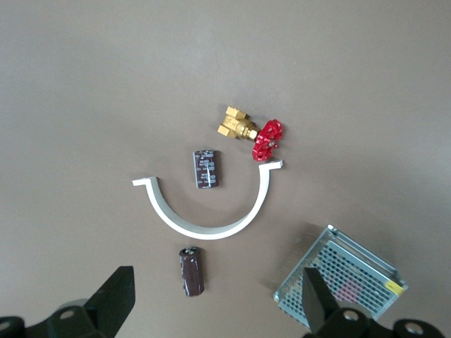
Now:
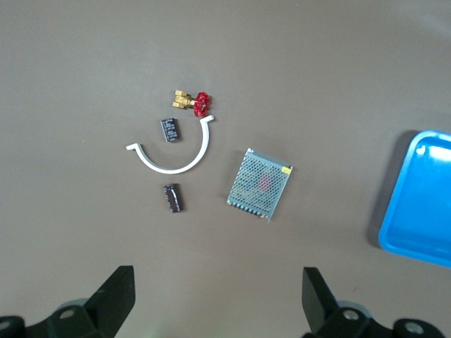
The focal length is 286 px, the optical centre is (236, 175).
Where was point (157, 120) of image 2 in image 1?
[189, 147]
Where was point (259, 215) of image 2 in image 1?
hidden
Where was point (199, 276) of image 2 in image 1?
out of view
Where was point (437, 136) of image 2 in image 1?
out of view
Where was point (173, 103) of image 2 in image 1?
[220, 128]
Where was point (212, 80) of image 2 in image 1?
[293, 99]
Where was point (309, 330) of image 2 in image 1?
on the gripper
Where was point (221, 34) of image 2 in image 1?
[328, 19]
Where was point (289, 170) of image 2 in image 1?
[399, 288]
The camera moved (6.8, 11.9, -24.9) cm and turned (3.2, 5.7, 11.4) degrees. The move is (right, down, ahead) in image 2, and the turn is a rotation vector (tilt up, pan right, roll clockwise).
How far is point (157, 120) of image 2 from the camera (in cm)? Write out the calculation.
Match in image 1: (189, 147)
Lens distortion: small
Corrected for the turn = (189, 147) rotated by (-3.2, -5.7, -11.4) degrees = (156, 175)
Disparity in y = 175 − 120 = 55 px
Pixels from centre = 175 − 175 = 0 px
Depth = (focal length × move down − pixels from centre × move ahead) / disparity = (286 × 11.9 − 0 × (-24.9)) / 55 = (3403.4 − 0) / 55 = 3403.4 / 55 = 61.9 cm
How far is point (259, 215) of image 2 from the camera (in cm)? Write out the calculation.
Match in image 1: hidden, so can't triangulate
Depth ≈ 61.8 cm
